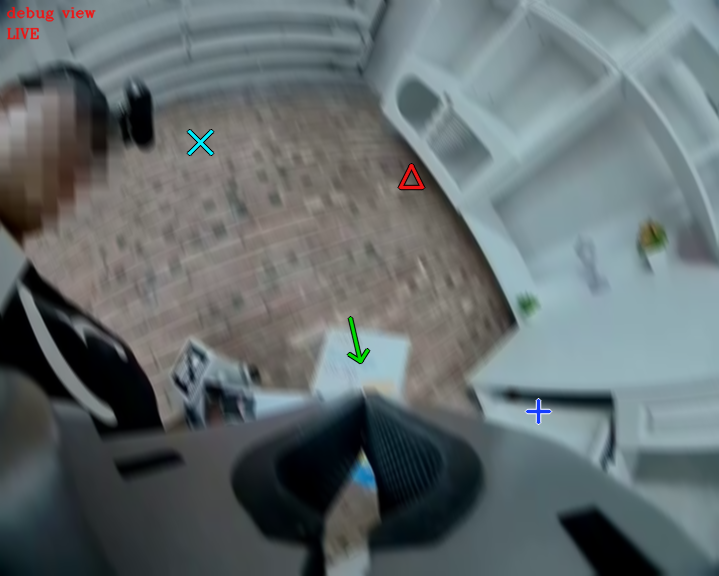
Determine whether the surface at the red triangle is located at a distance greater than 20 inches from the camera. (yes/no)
yes

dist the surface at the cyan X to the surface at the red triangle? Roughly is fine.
38 inches

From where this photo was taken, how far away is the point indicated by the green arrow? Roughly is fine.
7 inches

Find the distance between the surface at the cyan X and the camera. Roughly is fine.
25 inches

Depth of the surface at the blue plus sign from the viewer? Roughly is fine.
15 inches

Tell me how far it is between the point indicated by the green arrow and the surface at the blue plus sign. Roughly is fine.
22 inches

